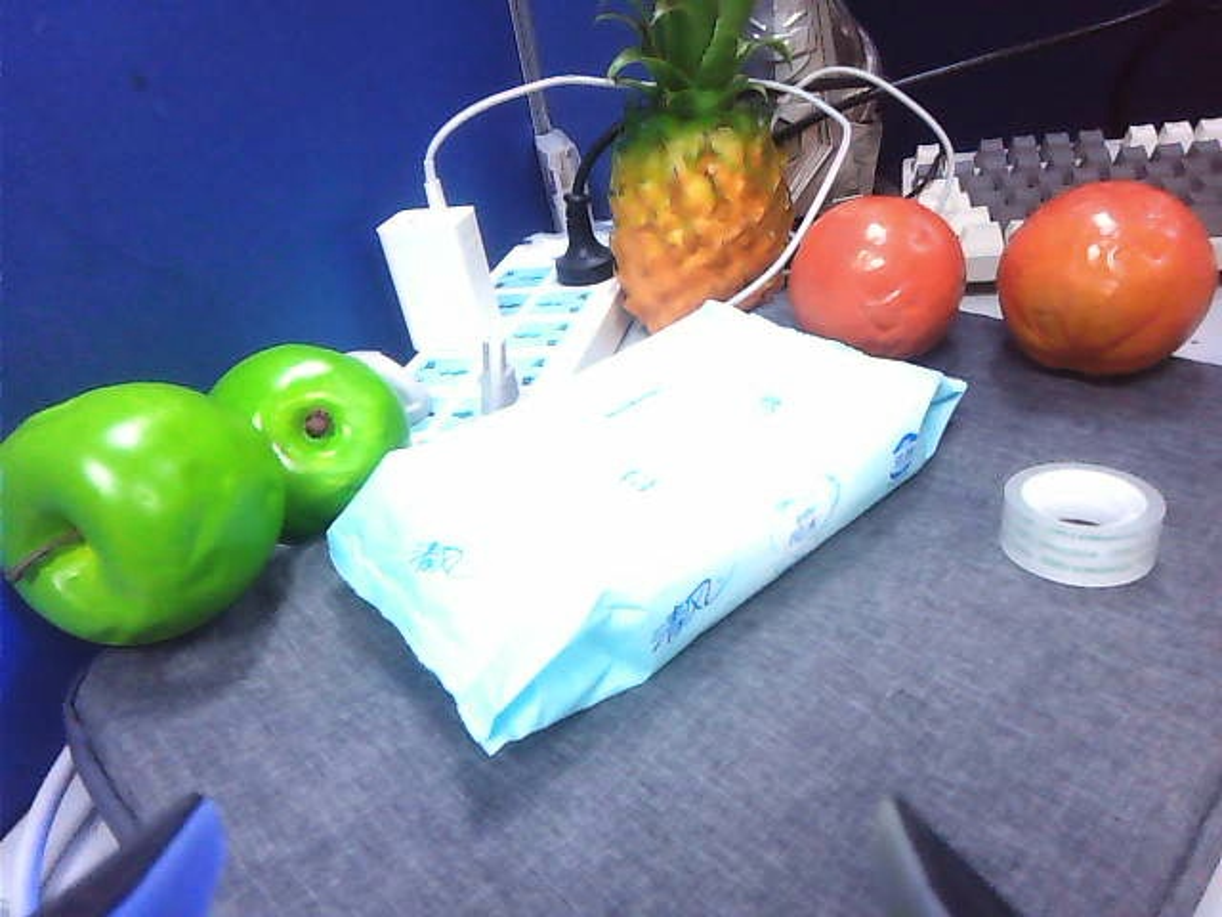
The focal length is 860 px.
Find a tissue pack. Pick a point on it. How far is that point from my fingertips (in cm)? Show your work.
Where the fingertips would meet: at (542, 808), depth ≈ 9.5 cm
Tissue pack: at (638, 509), depth ≈ 26.8 cm
Forward = object depth - fingertip depth = 26.8 - 9.5 = 17.3 cm
Right of the fingertips ≈ 1.3 cm
Down from the fingertips ≈ -2.3 cm
Total distance = √(forward² + right² + down²) = √(17.3² + 1.3² + (-2.3)²) = 17.5 cm
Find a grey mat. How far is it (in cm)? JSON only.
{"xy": [917, 725], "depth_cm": 23.8}
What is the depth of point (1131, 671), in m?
0.24
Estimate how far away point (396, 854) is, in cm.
22.4
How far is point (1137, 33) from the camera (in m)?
0.56
